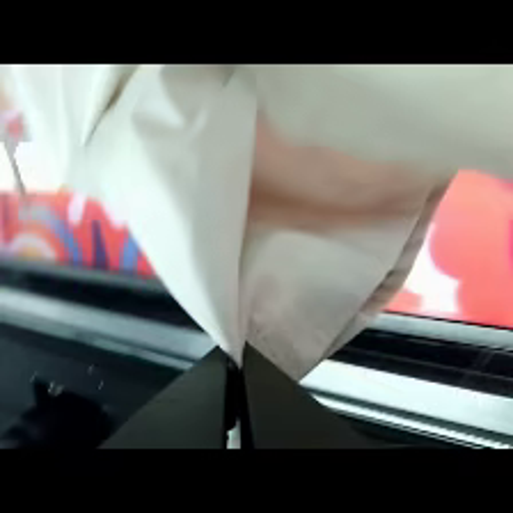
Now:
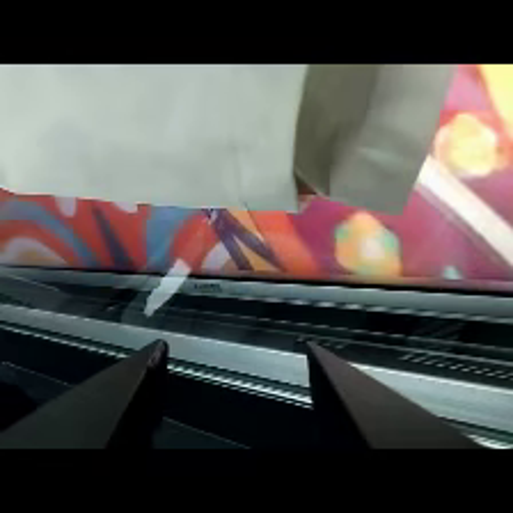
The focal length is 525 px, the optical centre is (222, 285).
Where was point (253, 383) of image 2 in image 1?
[409, 419]
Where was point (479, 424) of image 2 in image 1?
out of view
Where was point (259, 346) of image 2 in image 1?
[437, 382]
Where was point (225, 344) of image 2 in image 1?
[394, 376]
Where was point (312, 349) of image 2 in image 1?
on the gripper
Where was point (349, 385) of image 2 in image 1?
on the gripper
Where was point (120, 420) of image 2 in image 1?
on the gripper
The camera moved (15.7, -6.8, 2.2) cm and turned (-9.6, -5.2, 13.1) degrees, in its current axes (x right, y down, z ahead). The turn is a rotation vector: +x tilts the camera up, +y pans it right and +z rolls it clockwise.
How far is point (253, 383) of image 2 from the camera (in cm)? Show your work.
In image 1: (409, 419)
Lens distortion: small
Without the rotation = (409, 419) rotated by (9.6, 5.2, -13.1) degrees = (476, 281)
Shift in x = 476 - 253 = 223 px
Pixels from centre = 476 - 222 = 254 px
Depth = (focal length · move right - pixels from centre · move ahead) / shift = (525 · 15.7 - 254 · 2.2) / 223 = (8242.5 - 558.8) / 223 = 7683.7 / 223 = 34.5 cm
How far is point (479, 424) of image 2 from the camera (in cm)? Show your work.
In image 1: out of view, so can't triangulate
Depth ≈ 24.6 cm
